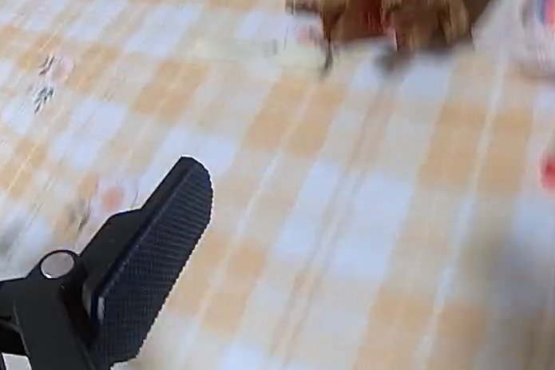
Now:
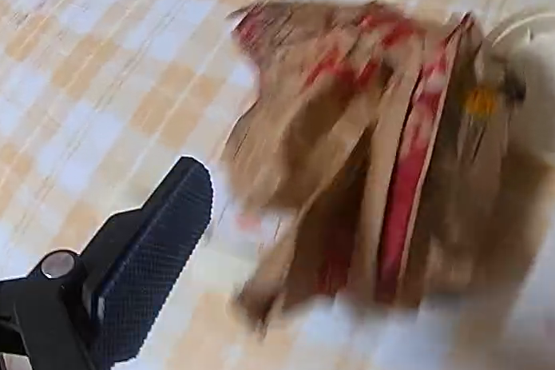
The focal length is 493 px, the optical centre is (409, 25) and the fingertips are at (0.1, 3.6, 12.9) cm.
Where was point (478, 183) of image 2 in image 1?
out of view
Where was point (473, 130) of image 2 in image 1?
out of view
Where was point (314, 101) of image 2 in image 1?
out of view
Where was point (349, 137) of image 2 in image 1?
out of view
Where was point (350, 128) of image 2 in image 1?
out of view
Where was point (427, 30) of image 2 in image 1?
out of view
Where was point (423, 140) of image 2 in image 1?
out of view
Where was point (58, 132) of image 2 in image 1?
[141, 27]
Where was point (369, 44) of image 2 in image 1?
out of view
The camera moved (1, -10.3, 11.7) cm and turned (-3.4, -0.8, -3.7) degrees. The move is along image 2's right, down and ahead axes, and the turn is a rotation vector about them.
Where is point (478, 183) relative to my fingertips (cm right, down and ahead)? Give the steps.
In image 1: out of view, so can't triangulate
Depth by eye: about 15.2 cm
Right of the camera: about 2.2 cm
Down from the camera: about 5.1 cm
From the fingertips = (right, down, depth) - fingertips = (2.2, 5.1, 15.2) - (0.1, 3.6, 12.9) = (2.1, 1.5, 2.3) cm
Is that point where the fingertips would close? no
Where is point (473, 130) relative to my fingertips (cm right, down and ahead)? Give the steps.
In image 1: out of view, so can't triangulate
Depth by eye: about 15.9 cm
Right of the camera = (x - centre x) * depth / focal length = (473 - 409) * 15.9 / 493 = 2.1 cm
Down from the camera = (y - centre y) * depth / focal length = (130 - 25) * 15.9 / 493 = 3.4 cm
From the fingertips = (right, down, depth) - fingertips = (2.1, 3.4, 15.9) - (0.1, 3.6, 12.9) = (2.0, -0.2, 3.0) cm
Is that point where the fingertips would close? no
